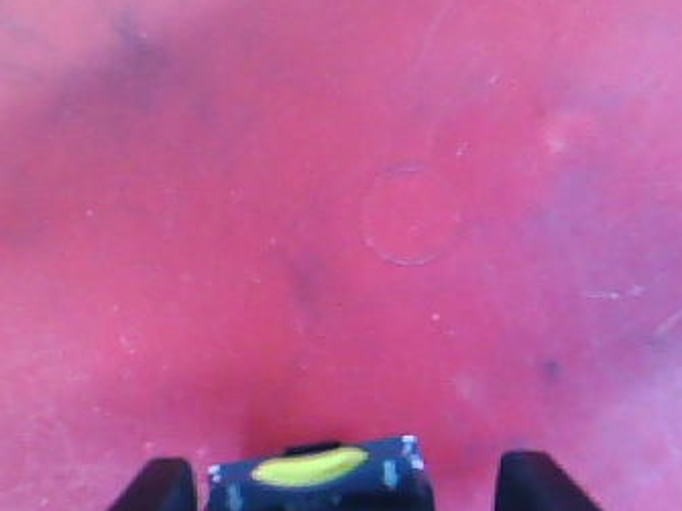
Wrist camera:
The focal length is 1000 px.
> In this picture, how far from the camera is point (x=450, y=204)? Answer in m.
0.168 m
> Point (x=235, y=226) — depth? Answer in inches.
6.5 in
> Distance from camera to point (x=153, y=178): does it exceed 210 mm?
No
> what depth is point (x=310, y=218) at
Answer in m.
0.166 m
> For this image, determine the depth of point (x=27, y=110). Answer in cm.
16.5 cm
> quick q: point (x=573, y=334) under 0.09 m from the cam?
No
